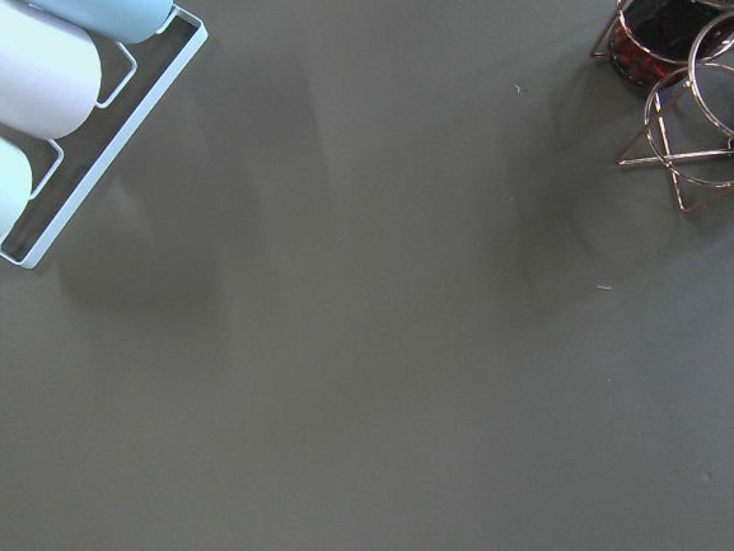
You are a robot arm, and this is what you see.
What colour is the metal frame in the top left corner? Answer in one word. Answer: White
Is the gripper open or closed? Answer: The gripper can't be seen in this photo, so there's no way to tell whether it is open or closed.
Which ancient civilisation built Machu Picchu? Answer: Machu Picchu was built by the Inca.
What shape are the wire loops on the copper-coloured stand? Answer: The wire loops are round, like rings.
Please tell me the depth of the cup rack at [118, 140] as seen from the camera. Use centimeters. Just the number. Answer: 44.7
